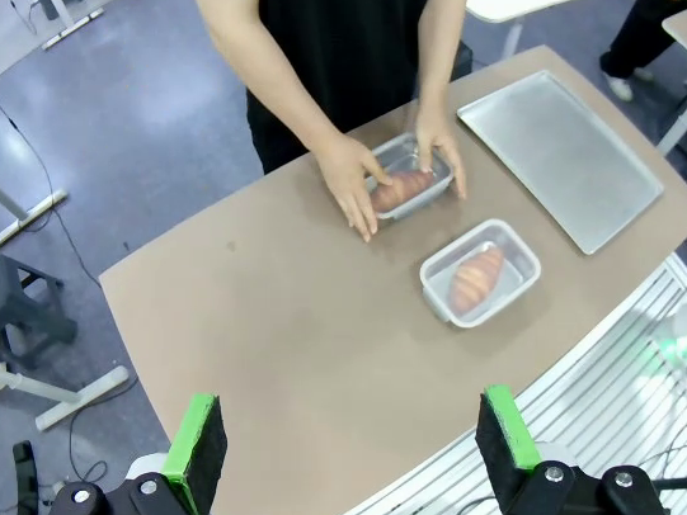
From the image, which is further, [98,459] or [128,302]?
[98,459]

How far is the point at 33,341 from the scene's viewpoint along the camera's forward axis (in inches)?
63.97

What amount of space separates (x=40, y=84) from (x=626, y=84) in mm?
3511

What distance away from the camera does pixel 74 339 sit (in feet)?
5.435

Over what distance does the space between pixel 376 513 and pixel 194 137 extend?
1.833 m

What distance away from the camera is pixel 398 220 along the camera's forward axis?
2.751 feet

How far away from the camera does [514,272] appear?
0.784 metres

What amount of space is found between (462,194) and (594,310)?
32.6cm

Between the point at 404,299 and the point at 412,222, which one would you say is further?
the point at 412,222

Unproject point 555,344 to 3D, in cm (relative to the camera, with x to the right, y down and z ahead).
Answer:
(36.8, 14.9, 73.3)

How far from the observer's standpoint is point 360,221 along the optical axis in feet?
2.505

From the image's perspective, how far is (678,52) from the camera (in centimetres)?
238.3

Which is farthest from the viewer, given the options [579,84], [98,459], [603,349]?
[98,459]

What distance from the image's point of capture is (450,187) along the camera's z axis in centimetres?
86.8

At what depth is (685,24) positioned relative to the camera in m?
1.323

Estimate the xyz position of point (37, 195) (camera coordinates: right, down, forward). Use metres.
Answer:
(-1.551, -0.325, 1.970)

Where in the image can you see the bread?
(401,190)

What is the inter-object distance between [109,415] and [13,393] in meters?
0.529
